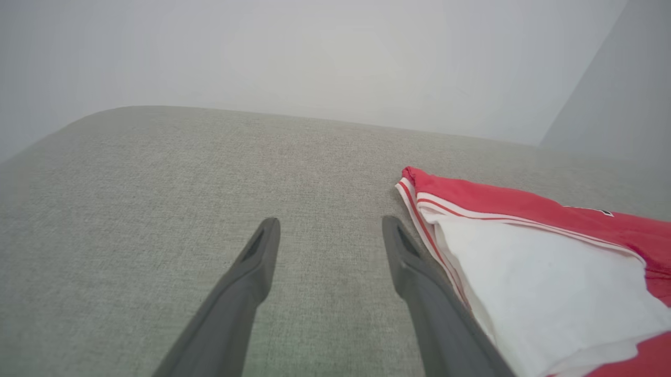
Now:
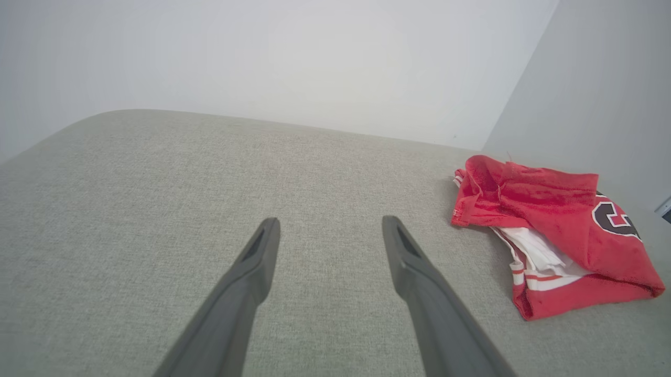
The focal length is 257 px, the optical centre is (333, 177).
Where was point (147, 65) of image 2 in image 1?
[153, 53]
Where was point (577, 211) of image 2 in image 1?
out of view
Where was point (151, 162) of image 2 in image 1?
[147, 178]
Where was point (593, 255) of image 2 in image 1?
out of view
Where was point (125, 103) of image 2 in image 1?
[132, 98]
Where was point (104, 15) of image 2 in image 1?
out of view
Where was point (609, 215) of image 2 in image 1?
out of view
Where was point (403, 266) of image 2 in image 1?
on the gripper
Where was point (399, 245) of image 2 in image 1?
on the gripper
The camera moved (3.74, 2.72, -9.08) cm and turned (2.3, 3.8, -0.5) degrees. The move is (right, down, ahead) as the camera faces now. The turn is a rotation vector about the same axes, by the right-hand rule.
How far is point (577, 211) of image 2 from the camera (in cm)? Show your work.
Match in image 1: out of view, so can't triangulate
Depth by eye ≈ 24.9 cm
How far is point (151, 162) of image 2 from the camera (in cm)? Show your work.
Match in image 1: (147, 178)
Lens distortion: small
With the camera's turn undone = (147, 178) rotated by (-2.3, -3.8, 0.5) degrees = (119, 187)
Disparity in x = 119 - 151 = -32 px
Pixels from centre = 119 - 333 = -214 px
Depth = (focal length * move right - pixels from centre * move ahead) / disparity = (257 * 3.74 - (-214) * (-9.08)) / (-32) = (961.18 - 1943.12) / (-32) = -981.94 / (-32) = 30.7 cm
